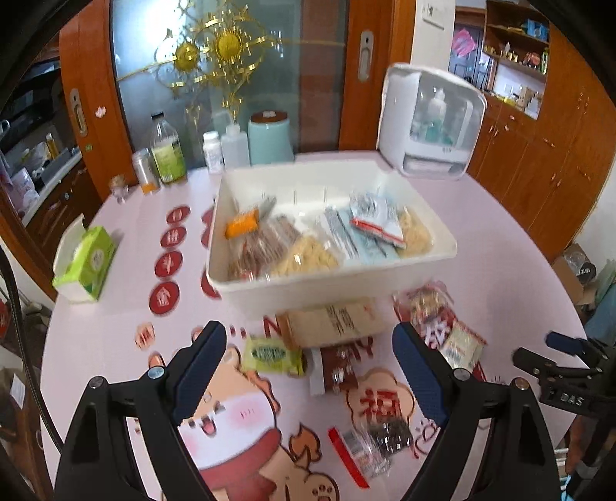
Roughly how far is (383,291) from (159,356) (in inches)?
12.17

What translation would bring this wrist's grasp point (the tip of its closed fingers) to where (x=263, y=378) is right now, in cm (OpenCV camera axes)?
(-4.8, 9.9, 11.3)

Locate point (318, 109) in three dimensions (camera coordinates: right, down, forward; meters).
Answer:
(0.033, -0.418, 0.558)

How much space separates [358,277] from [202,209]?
351mm

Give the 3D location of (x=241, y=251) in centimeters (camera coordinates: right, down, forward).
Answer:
(-8.9, -1.4, 32.1)

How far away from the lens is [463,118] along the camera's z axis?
1.365 ft

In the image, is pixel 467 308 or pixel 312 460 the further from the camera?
pixel 467 308

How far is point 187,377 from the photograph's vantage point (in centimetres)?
7.0

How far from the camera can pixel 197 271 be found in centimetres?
34.1

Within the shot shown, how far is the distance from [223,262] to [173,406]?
24.5 centimetres

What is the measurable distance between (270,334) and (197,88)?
23.08 inches

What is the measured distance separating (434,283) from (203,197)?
479 millimetres

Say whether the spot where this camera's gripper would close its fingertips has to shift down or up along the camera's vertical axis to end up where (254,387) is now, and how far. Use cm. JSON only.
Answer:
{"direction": "down", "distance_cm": 10.8}

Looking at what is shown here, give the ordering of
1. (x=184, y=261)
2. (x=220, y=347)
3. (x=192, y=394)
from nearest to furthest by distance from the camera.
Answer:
(x=192, y=394) → (x=220, y=347) → (x=184, y=261)

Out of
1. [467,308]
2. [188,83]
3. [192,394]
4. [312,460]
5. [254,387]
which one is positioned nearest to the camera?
[192,394]

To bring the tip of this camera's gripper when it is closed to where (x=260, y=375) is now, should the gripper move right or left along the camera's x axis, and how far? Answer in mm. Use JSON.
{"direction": "left", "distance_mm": 52}

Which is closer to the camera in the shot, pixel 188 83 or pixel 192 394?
pixel 192 394

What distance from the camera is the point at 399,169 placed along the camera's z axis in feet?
1.75

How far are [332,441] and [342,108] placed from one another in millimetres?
711

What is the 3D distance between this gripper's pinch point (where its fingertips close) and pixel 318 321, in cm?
14.5

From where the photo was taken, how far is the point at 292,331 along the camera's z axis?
0.26 metres

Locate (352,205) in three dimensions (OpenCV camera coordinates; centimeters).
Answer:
(7.1, -8.7, 35.6)

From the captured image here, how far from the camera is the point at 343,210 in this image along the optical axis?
0.39 m

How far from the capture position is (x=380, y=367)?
253mm

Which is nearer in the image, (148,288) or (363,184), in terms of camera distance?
(148,288)

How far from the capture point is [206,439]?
0.19 meters

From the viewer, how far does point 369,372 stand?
0.25 meters
